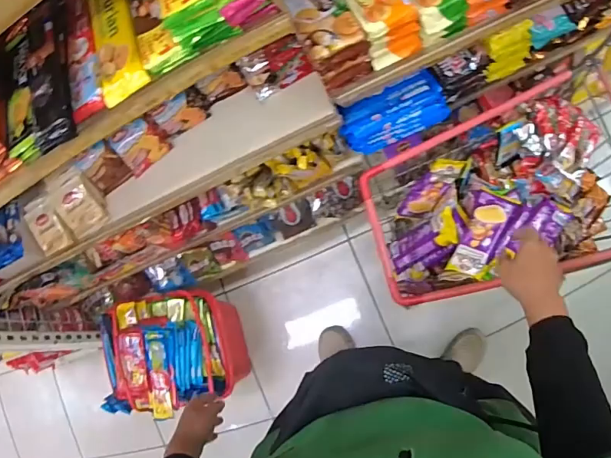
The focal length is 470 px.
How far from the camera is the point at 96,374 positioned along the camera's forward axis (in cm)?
132.0

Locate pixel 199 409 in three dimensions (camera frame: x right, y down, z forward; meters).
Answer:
(-0.135, 0.232, 0.561)

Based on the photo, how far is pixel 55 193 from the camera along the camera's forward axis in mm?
723

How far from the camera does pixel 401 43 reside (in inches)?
20.74

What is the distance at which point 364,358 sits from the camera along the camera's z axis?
44.5cm

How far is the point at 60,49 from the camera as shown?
0.48 meters

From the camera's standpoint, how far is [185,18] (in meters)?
0.39

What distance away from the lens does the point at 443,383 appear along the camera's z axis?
1.433ft

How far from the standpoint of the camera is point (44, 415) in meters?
1.37

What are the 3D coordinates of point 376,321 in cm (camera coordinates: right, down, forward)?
(18.3, 24.7, 122.4)

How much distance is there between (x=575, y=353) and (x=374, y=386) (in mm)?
201

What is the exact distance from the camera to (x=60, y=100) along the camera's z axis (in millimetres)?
433

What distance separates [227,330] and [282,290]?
23.0 cm

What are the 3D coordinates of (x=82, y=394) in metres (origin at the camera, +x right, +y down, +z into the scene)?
(-0.705, 0.548, 1.326)
